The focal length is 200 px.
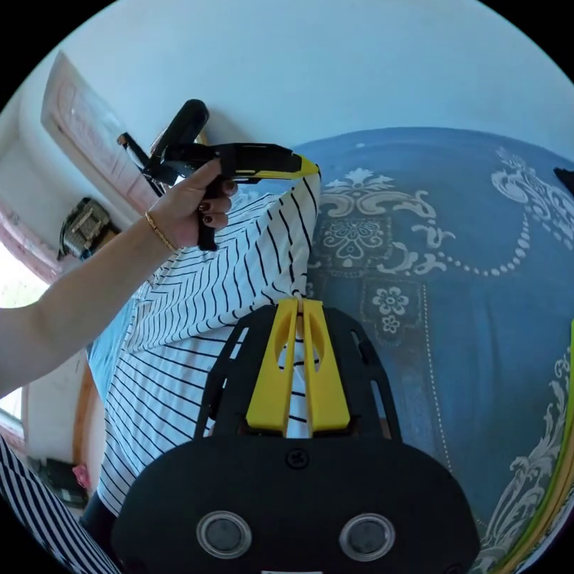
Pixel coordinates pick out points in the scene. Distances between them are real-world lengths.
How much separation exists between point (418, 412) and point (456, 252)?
226 millimetres

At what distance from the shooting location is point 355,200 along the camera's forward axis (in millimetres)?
377

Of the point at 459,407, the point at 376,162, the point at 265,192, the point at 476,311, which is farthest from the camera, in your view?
the point at 265,192

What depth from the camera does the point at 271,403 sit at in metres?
0.061

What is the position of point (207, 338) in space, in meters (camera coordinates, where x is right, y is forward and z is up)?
(-0.147, 0.338, -0.091)

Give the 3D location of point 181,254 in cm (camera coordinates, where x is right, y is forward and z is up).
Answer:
(-35.3, 61.3, 11.4)

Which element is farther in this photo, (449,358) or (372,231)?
(372,231)

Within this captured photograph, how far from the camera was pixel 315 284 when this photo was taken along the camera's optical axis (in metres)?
0.303

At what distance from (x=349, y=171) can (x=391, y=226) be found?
24.6cm

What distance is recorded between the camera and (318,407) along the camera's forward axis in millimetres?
59

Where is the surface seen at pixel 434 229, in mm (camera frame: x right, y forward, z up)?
(235, 259, 99)

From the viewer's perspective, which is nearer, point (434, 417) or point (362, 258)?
point (434, 417)

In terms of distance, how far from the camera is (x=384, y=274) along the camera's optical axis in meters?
0.260

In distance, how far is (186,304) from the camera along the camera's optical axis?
16.70 inches

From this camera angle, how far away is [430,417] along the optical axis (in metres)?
0.138

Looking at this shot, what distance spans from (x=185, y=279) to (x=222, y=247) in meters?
0.134

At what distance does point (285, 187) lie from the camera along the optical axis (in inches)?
21.18

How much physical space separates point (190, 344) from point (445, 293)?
0.431 metres

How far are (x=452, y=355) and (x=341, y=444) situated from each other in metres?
0.206

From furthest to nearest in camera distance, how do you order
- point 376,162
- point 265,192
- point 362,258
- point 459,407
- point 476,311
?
point 265,192 > point 376,162 > point 362,258 > point 476,311 > point 459,407

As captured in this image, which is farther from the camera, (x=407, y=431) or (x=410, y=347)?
(x=410, y=347)

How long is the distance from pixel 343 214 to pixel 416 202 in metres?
0.145

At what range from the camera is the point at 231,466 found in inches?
1.49
